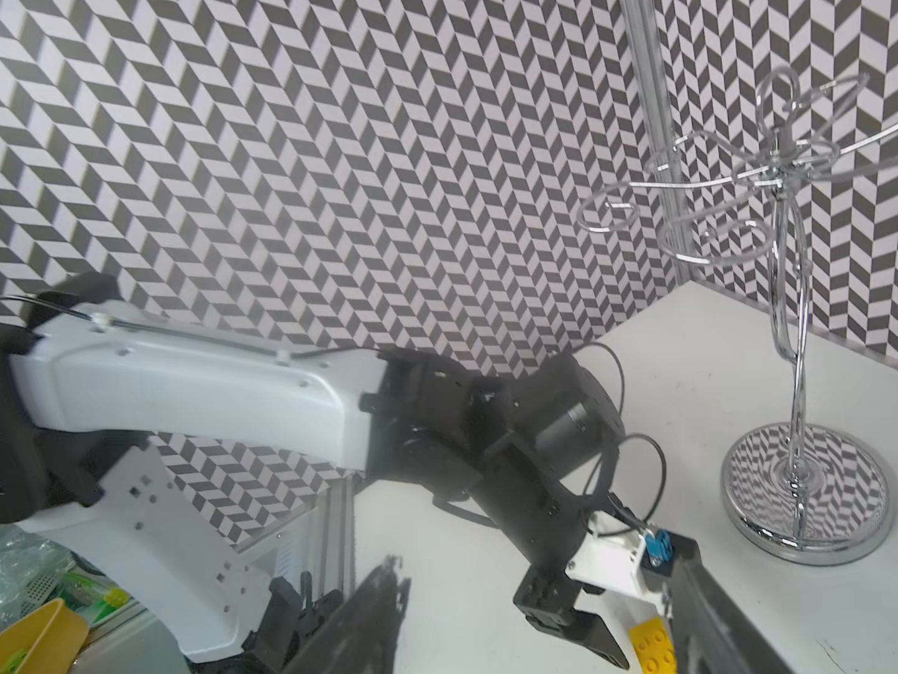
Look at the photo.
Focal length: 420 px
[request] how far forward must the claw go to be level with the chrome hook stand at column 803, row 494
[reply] 22.3 cm
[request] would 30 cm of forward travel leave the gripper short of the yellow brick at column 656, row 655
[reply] no
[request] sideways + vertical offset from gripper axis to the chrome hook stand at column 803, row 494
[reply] 27.4 cm right, 20.4 cm down
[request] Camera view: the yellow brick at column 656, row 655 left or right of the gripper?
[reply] right
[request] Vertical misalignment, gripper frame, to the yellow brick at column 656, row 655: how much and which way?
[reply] 28.4 cm down
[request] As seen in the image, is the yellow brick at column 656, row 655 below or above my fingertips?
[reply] below
